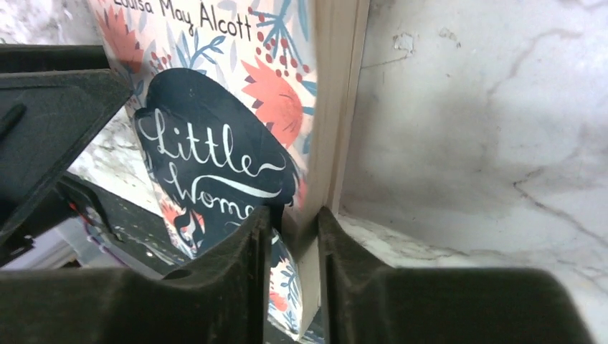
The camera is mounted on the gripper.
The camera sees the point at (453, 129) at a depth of 104 millimetres.
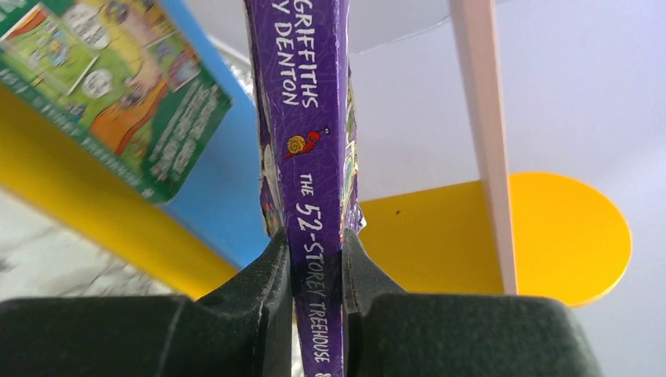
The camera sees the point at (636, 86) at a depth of 582 millimetres.
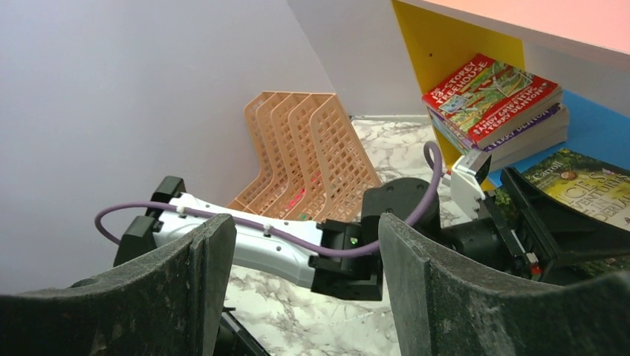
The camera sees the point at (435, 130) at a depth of 679 millimetres.
